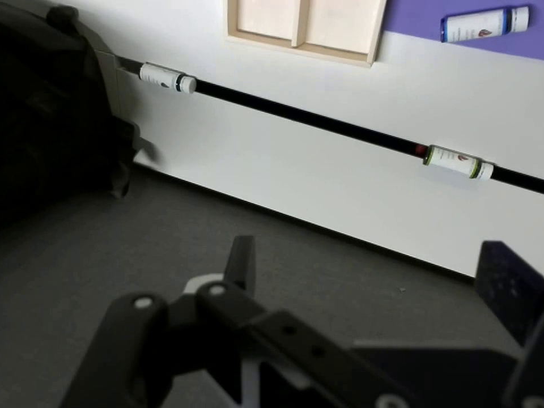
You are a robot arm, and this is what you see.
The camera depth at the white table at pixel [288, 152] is 0.588 m.
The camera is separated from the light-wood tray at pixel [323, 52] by 0.485 m.
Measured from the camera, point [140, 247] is 0.589 m away.
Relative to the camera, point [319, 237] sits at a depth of 0.643 m.
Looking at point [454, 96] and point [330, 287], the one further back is point [330, 287].
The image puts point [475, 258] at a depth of 0.574 m.
